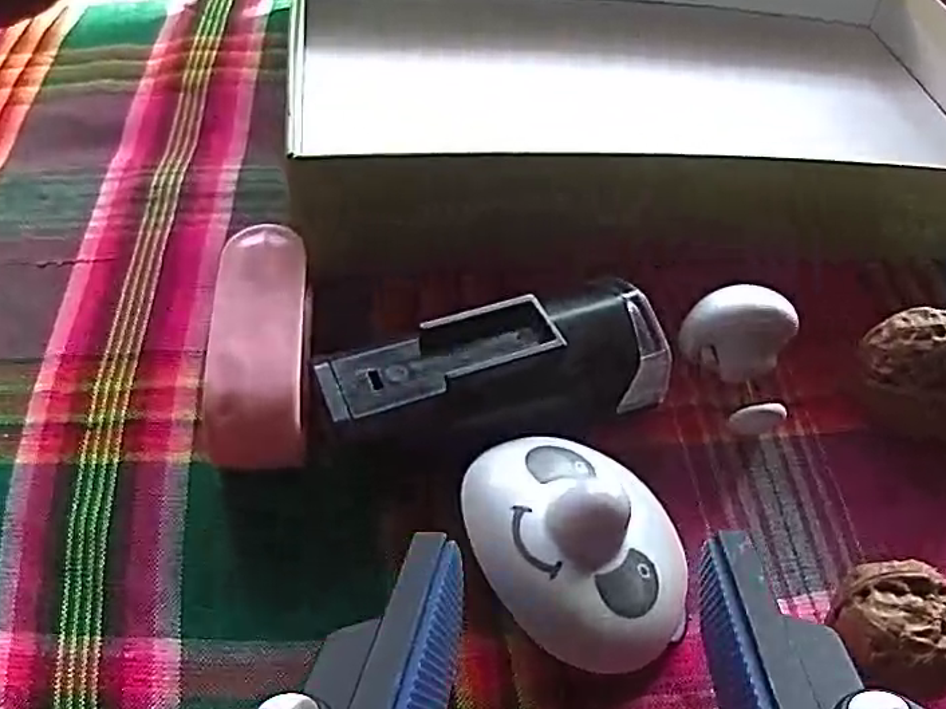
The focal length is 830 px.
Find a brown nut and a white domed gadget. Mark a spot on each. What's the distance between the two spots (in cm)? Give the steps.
Brown nut: pixel (909, 629), depth ≈ 12.4 cm
White domed gadget: pixel (574, 544), depth ≈ 12.6 cm
Difference in the image plane ≈ 5.8 cm
Depth difference = 12.6 - 12.4 = 0.2 cm
Straight-line distance = sqrt(difference in the image plane^2 + depth difference^2) = sqrt(5.8^2 + 0.2^2) = 5.8 cm
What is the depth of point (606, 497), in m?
0.127
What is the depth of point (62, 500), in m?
0.135
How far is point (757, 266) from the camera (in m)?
0.211
